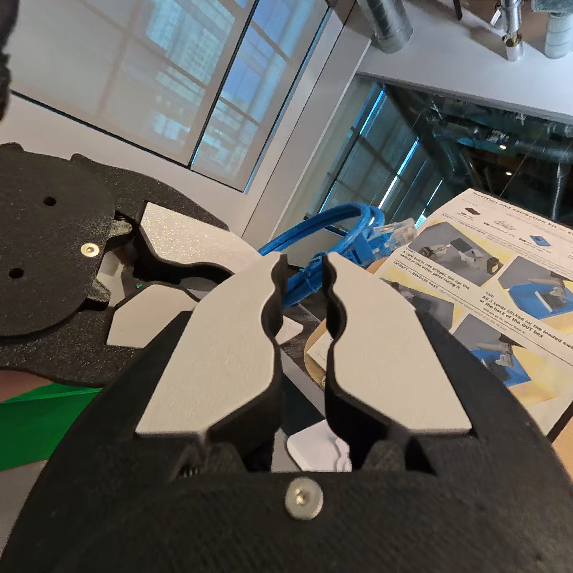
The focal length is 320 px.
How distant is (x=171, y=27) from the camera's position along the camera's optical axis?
241.5cm

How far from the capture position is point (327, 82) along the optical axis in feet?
10.72

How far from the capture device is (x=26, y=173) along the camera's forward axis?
12.6cm

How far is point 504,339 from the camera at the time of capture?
39.2 cm

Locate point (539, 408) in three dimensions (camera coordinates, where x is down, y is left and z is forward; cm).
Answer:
(13.9, -29.2, 35.3)

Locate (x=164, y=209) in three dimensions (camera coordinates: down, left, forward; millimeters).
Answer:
(-36, 55, 153)

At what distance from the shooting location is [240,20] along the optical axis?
8.785ft

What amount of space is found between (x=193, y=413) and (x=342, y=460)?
542mm

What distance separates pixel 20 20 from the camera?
6.423 ft

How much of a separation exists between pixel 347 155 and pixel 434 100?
4.143ft

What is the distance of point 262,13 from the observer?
275.1 cm

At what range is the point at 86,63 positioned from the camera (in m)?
2.24

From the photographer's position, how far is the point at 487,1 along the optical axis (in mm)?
2454

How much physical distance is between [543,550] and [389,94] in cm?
521.2

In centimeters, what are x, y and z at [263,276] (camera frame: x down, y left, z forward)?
(-0.4, 0.7, 11.1)

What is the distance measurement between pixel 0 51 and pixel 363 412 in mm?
103

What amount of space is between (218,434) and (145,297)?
8.4 centimetres
